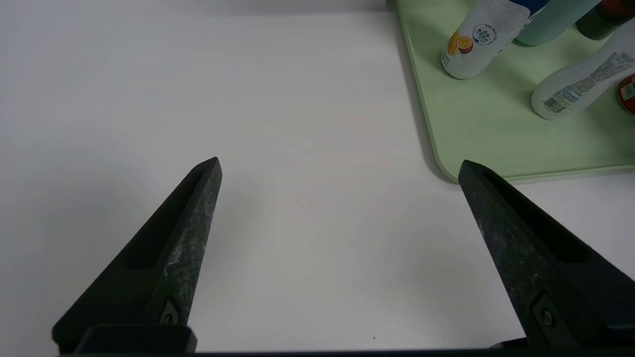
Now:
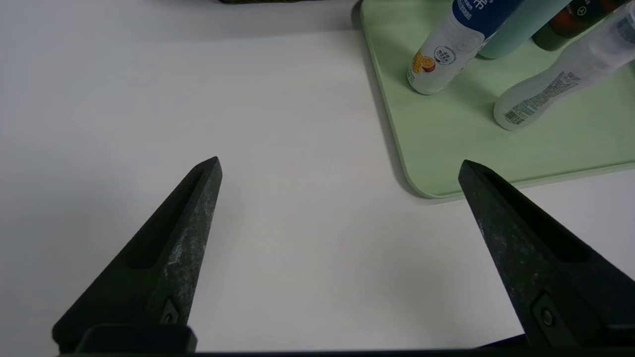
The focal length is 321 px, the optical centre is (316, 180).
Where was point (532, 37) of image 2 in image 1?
[576, 24]
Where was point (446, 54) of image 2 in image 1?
[486, 33]
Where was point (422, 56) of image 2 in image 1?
[460, 36]
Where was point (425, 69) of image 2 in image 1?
[462, 50]
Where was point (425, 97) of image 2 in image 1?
[460, 81]
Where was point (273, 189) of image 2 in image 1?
[300, 167]
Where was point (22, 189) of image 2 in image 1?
[55, 155]
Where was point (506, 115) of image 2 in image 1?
[545, 102]
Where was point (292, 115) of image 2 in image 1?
[321, 94]
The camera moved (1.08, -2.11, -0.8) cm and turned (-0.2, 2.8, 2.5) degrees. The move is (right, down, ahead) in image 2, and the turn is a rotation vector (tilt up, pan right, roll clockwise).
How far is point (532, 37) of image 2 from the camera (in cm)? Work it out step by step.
Match in image 1: (576, 24)
Lens distortion: small
With the camera's turn undone = (576, 24) rotated by (0.2, -2.8, -2.5) degrees = (545, 18)
Parallax in y = 18 - 37 = -19 px
Pixels from centre = 18 - 180 = -162 px
Depth = (focal length * move down - pixels from centre * move ahead) / parallax = (321 * (-2.11) - (-162) * (-0.8)) / (-19) = (-677.31 - 129.6) / (-19) = -806.91 / (-19) = 42.5 cm
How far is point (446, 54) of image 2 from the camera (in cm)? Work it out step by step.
Match in image 1: (486, 33)
Lens distortion: small
With the camera's turn undone = (486, 33) rotated by (0.2, -2.8, -2.5) degrees = (460, 28)
Parallax in y = 28 - 54 = -26 px
Pixels from centre = 28 - 180 = -152 px
Depth = (focal length * move down - pixels from centre * move ahead) / parallax = (321 * (-2.11) - (-152) * (-0.8)) / (-26) = (-677.31 - 121.6) / (-26) = -798.91 / (-26) = 30.7 cm
